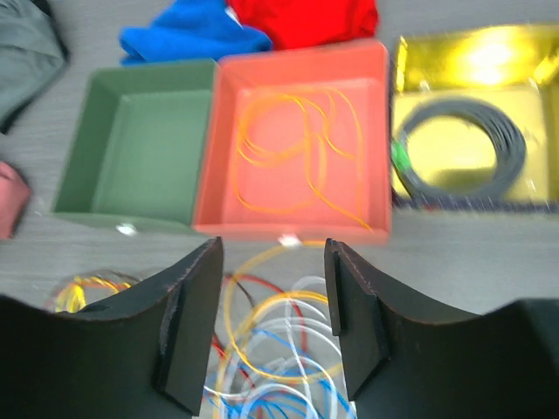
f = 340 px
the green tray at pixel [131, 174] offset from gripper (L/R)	Left: 19 centimetres
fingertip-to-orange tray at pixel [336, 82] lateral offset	Right: 7 centimetres
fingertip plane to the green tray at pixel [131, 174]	24 centimetres
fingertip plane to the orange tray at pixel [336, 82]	29 centimetres
